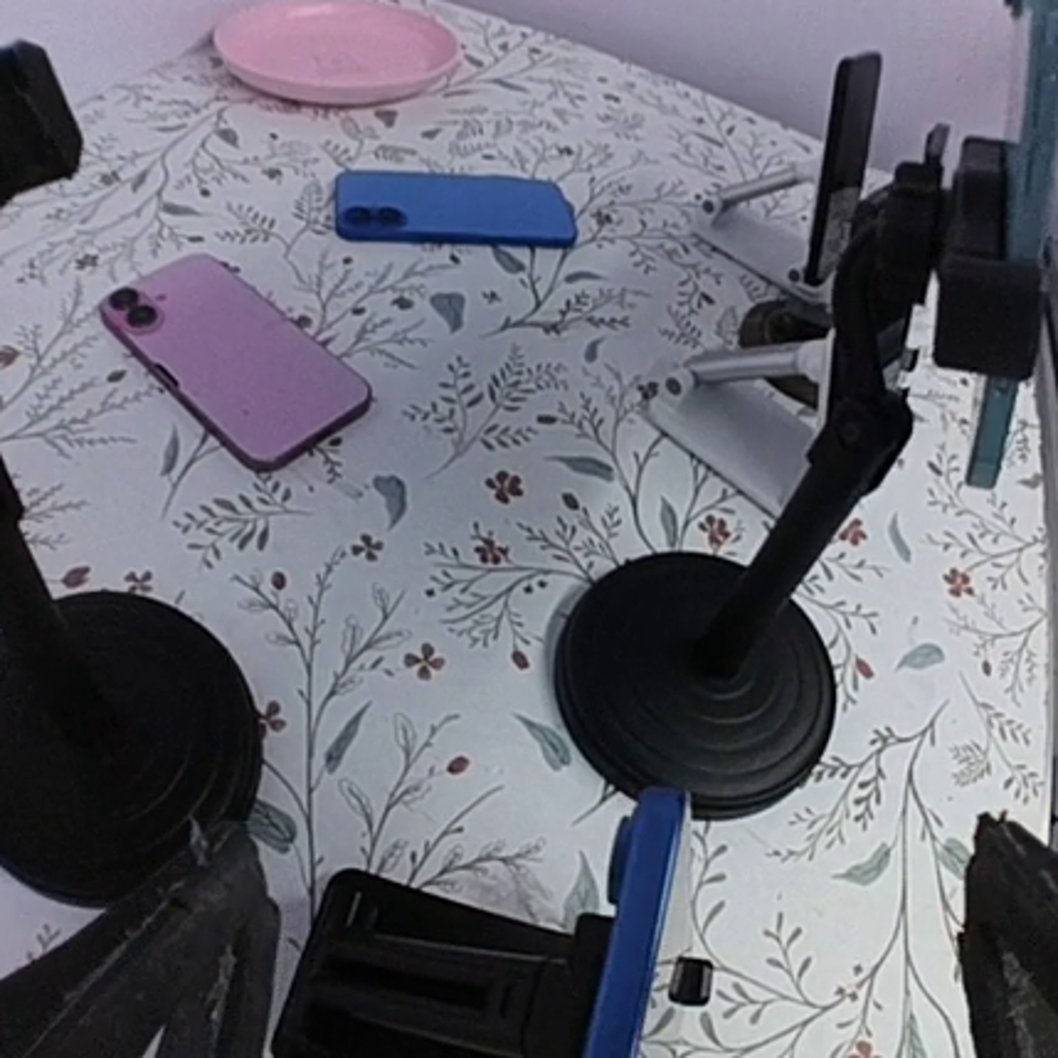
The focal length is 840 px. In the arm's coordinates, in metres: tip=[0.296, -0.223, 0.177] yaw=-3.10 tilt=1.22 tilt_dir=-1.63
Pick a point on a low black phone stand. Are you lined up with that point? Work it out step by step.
Low black phone stand: pixel (437, 992)
Where the gripper would land if lowered vertically: (497, 983)
Gap right in the picture ≈ -0.013 m
Gap up in the picture ≈ -0.001 m
Picture right, in the arm's axes = (cos(yaw), sin(yaw)) = (cos(-3.10), sin(-3.10)) = (-0.999, -0.042)
Picture up, in the arm's axes = (-sin(yaw), cos(yaw)) = (0.042, -0.999)
Move = gap right * picture right + gap up * picture up = -0.013 * (-0.999, -0.042) + (-0.001) * (0.042, -0.999) = (0.013, 0.002) m
New position = tip + move = (0.296, -0.223) + (0.013, 0.002) = (0.309, -0.221) m
Length of the move = sqrt(0.013^2 + 0.002^2) = 0.013 m
Lined up (within 0.02 m)? 0.013 < 0.02, so yes
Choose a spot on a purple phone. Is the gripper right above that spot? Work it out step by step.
Purple phone: pixel (233, 356)
Where the gripper would land if lowered vertically: (497, 983)
Gap right in the picture ≈ -0.139 m
Gap up in the picture ≈ 0.255 m
Picture right, in the arm's axes = (cos(yaw), sin(yaw)) = (cos(-3.10), sin(-3.10)) = (-0.999, -0.042)
Picture up, in the arm's axes = (-sin(yaw), cos(yaw)) = (0.042, -0.999)
Move = gap right * picture right + gap up * picture up = -0.139 * (-0.999, -0.042) + 0.255 * (0.042, -0.999) = (0.150, -0.249) m
New position = tip + move = (0.296, -0.223) + (0.150, -0.249) = (0.446, -0.472) m
Length of the move = sqrt(0.150^2 + (-0.249)^2) = 0.291 m
Lined up (within 0.02 m)? 0.291 >= 0.02, so no
